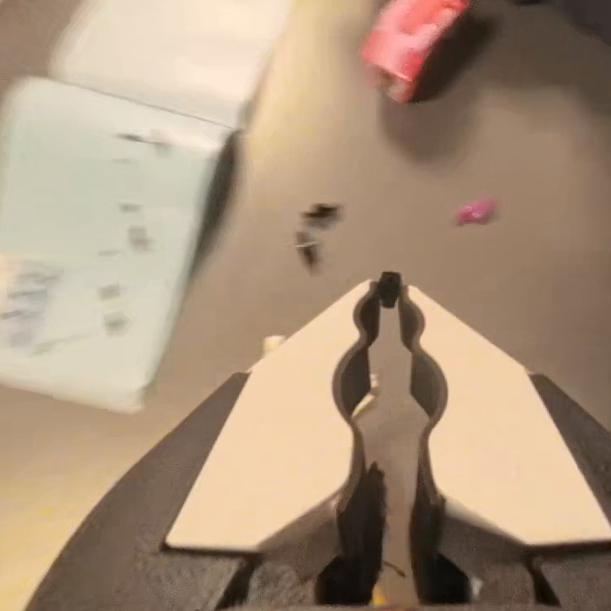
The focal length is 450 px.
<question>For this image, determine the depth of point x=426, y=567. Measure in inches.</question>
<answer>9.8 inches</answer>
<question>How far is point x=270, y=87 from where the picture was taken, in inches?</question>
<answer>13.4 inches</answer>
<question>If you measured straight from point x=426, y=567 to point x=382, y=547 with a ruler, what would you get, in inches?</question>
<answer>1.2 inches</answer>
